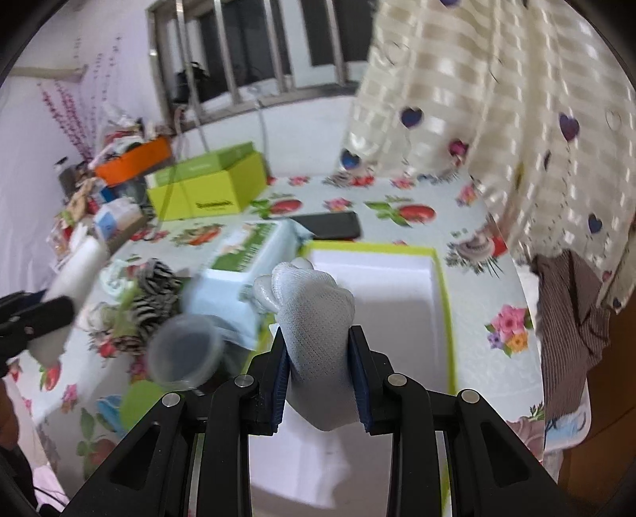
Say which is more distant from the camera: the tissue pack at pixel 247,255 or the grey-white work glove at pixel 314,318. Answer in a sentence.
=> Between the tissue pack at pixel 247,255 and the grey-white work glove at pixel 314,318, the greater distance from the camera belongs to the tissue pack.
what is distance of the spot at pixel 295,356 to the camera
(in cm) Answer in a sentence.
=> Looking through the camera, the spot at pixel 295,356 is about 9.7 cm away.
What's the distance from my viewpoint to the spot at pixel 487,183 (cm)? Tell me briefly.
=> The spot at pixel 487,183 sits 41.2 cm from the camera.
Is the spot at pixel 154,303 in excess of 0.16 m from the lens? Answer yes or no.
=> Yes
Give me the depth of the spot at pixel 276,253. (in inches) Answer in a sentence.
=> The spot at pixel 276,253 appears at a camera distance of 9.6 in.
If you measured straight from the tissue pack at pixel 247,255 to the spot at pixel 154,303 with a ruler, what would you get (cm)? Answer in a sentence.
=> The real-world distance between the tissue pack at pixel 247,255 and the spot at pixel 154,303 is approximately 13.5 cm.
